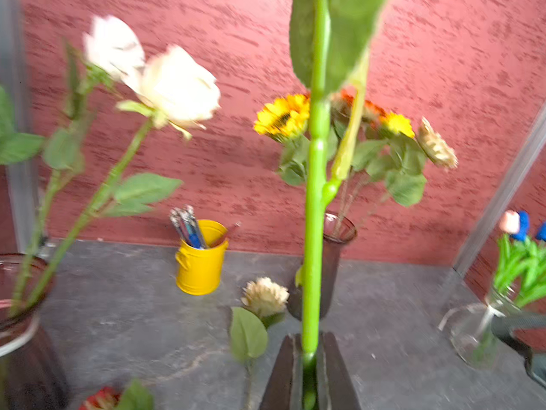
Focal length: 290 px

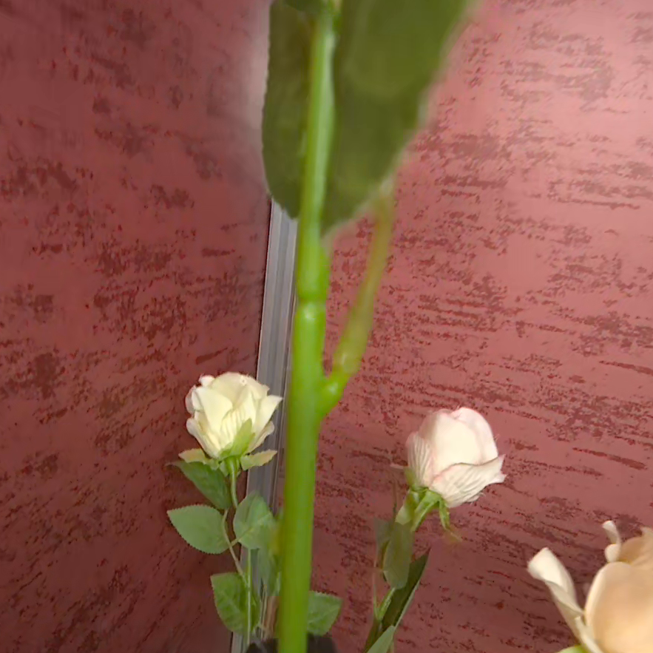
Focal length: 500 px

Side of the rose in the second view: right.
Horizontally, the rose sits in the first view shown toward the left.
